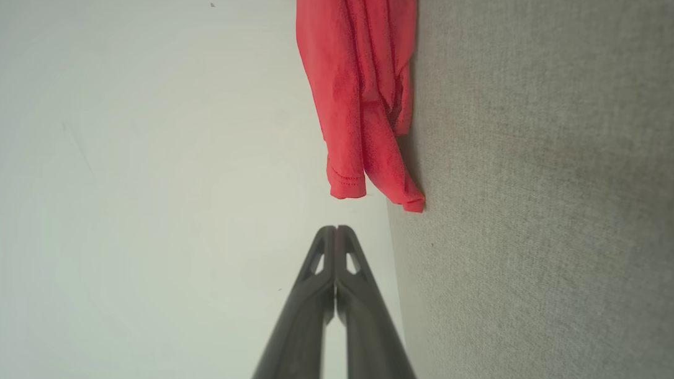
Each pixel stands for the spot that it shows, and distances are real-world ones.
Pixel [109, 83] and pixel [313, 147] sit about 13 inches from each other.
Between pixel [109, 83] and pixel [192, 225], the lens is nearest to pixel [109, 83].
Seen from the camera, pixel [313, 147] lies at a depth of 21 inches.
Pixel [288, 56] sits 18 inches from the camera.
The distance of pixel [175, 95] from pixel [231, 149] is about 4 inches.
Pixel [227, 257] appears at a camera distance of 24 inches.
